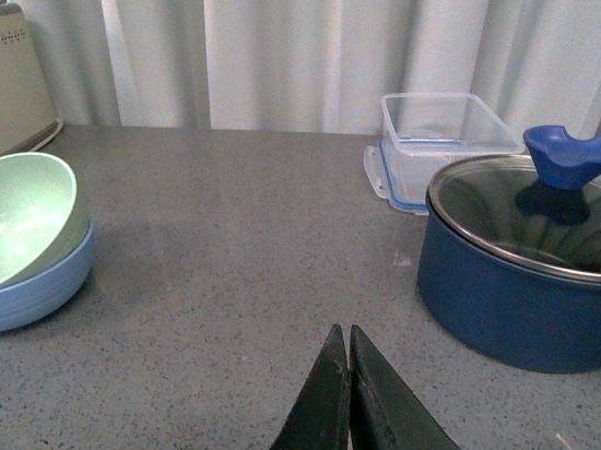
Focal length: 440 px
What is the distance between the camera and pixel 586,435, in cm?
Roughly 24.8 cm.
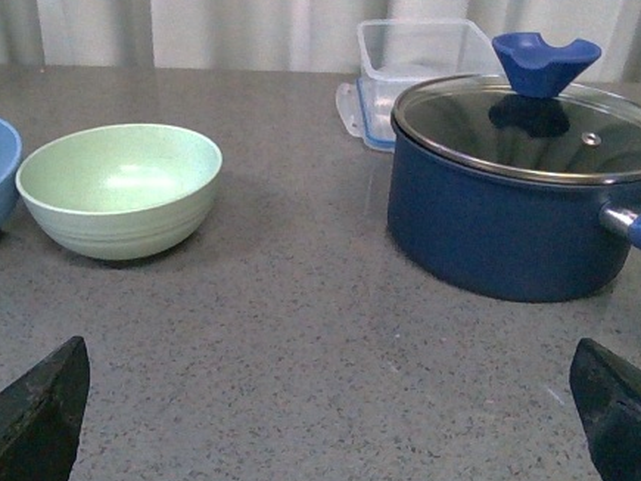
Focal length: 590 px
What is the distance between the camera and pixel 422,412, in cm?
Roughly 29.0 cm.
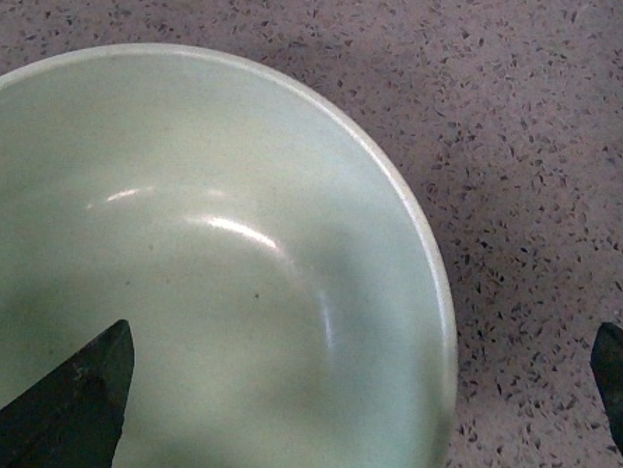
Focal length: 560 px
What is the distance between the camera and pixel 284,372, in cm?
Roughly 15.7 cm.
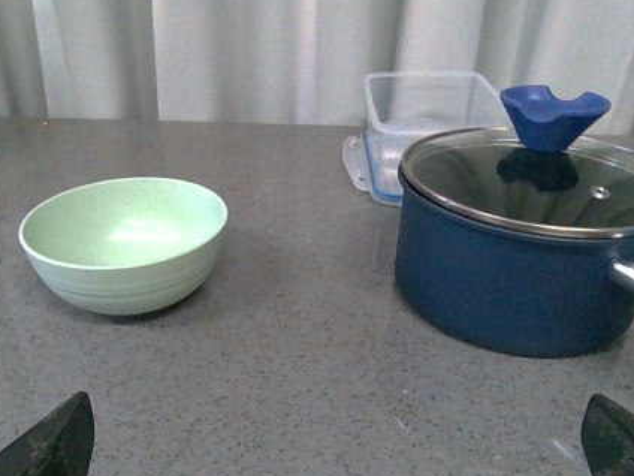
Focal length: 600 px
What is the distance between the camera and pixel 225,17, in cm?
Roughly 72.8 cm.
